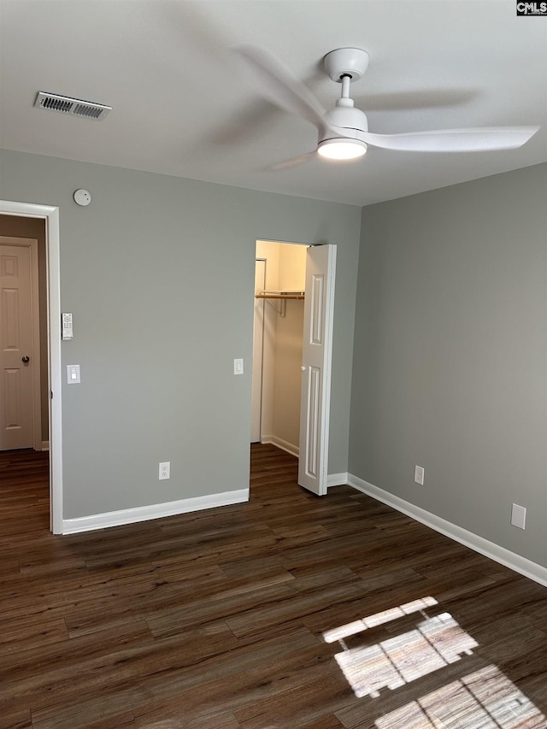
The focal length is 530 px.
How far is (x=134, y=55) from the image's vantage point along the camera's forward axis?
74.4 inches

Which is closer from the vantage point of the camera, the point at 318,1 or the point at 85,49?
the point at 318,1

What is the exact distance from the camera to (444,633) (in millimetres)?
2629

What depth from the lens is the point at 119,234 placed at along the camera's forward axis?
3.57 m

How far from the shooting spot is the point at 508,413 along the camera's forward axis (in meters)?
3.32

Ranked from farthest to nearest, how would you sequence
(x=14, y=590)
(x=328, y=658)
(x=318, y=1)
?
1. (x=14, y=590)
2. (x=328, y=658)
3. (x=318, y=1)

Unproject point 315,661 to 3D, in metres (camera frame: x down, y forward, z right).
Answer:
(1.35, 2.40, 0.19)

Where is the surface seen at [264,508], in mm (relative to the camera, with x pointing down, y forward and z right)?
(1140, 4148, -71)

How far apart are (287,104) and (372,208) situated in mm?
2568

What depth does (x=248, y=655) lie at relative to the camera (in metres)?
2.43

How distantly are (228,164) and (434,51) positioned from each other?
174 cm

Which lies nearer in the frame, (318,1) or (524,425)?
(318,1)

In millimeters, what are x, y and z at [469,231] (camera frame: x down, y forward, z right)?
(-900, 3547, 1324)

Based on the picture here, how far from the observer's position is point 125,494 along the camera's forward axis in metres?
3.79

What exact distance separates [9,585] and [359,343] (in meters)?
3.13

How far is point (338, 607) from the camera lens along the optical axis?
2834 millimetres

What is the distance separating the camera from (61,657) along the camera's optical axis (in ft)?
7.80

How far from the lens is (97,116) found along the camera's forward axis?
2508 mm

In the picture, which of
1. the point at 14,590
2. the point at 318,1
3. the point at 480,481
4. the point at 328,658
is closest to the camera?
the point at 318,1

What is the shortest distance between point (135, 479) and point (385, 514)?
1932 millimetres

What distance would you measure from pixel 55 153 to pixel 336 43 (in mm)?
2142

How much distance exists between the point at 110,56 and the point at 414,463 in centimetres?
331

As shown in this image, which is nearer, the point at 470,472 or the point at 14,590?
the point at 14,590
